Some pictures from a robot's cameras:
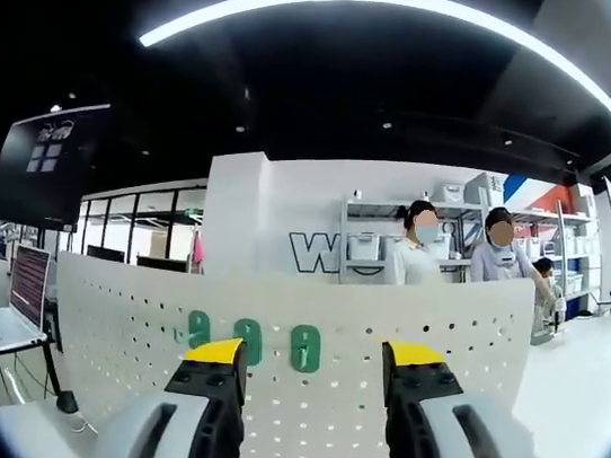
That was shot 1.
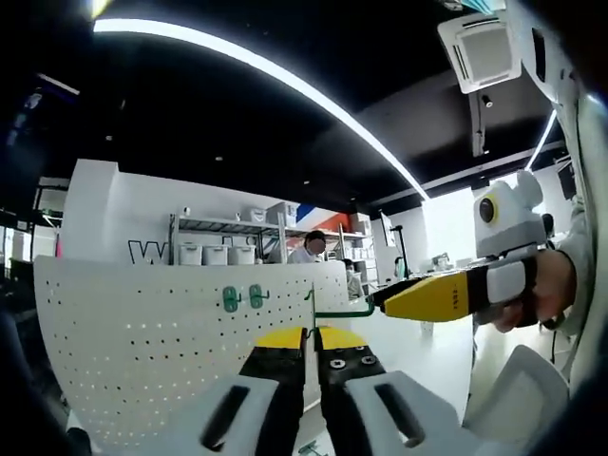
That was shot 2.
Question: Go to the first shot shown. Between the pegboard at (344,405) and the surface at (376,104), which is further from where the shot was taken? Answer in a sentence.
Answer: Between the surface at (376,104) and the pegboard at (344,405), the object deeper in the scene is the surface at (376,104).

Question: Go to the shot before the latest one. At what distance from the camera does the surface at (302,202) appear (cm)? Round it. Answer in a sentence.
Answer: The surface at (302,202) appears at a camera distance of 283 cm.

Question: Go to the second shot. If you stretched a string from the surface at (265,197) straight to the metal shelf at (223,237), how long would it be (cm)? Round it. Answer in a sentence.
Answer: The estimated distance from the metal shelf at (223,237) to the surface at (265,197) is 111 cm.

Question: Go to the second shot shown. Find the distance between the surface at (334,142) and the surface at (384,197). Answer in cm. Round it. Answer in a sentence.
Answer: The segment joining the surface at (334,142) and the surface at (384,197) has a length of 273 cm.

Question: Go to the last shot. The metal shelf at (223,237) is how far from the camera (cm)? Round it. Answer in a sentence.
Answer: The metal shelf at (223,237) has a depth from the camera of 284 cm.

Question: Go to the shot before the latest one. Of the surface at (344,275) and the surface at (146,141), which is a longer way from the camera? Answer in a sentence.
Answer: From the camera's viewpoint, the farther of the surface at (344,275) and the surface at (146,141) is the surface at (146,141).

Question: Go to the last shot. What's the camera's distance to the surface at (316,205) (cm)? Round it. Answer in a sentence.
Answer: The z-distance from the camera to the surface at (316,205) is 448 cm.

